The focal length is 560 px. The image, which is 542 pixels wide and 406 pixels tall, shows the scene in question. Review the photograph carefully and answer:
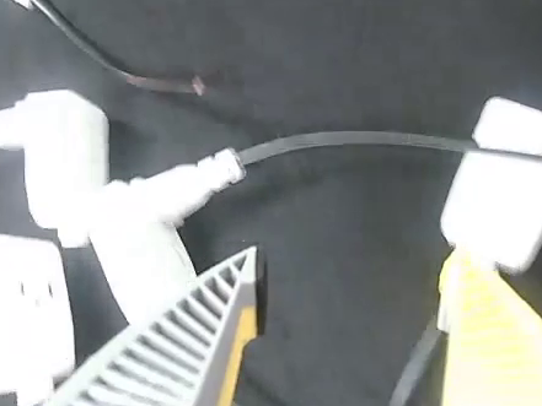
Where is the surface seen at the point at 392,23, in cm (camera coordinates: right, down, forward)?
(4.7, -7.0, 21.3)

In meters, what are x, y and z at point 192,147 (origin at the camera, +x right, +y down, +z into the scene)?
(-0.032, -0.022, 0.226)

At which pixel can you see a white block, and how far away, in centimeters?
[511,196], 17.4 centimeters

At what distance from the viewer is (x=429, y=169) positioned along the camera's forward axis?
200mm

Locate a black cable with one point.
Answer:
[377, 142]

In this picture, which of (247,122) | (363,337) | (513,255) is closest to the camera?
(513,255)

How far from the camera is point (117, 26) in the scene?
9.61 inches

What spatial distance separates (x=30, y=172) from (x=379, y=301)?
13.6cm

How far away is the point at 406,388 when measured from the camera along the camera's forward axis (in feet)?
0.626

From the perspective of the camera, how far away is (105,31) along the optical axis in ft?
0.806

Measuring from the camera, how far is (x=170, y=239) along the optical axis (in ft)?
0.657

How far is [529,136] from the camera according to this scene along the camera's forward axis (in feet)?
0.579

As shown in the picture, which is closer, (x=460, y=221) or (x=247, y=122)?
(x=460, y=221)

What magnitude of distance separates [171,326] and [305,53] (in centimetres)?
14.7

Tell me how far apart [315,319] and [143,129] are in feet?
0.343

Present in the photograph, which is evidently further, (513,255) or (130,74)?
(130,74)

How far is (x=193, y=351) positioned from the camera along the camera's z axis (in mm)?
98

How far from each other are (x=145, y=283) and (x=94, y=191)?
0.043 metres

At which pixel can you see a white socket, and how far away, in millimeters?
[64,151], 211 millimeters

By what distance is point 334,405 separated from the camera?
0.196 meters
